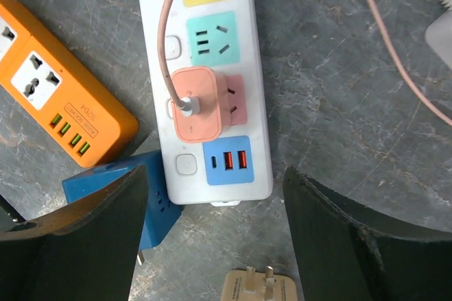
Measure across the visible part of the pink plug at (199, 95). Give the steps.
Physical size ≈ 4.2 cm
Endpoints: (196, 66), (204, 141)
Apparent size = √((204 - 196)² + (141 - 66)²) = 75 px
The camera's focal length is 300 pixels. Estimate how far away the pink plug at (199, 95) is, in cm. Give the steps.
Depth = focal length × physical size / apparent size = 300 × 4.2 / 75 = 16.8 cm
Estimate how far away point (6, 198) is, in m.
0.286
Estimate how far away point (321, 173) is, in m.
0.232
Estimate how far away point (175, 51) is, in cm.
20.6
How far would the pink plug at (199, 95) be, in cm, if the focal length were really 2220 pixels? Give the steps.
Depth = focal length × physical size / apparent size = 2220 × 4.2 / 75 = 124.3 cm
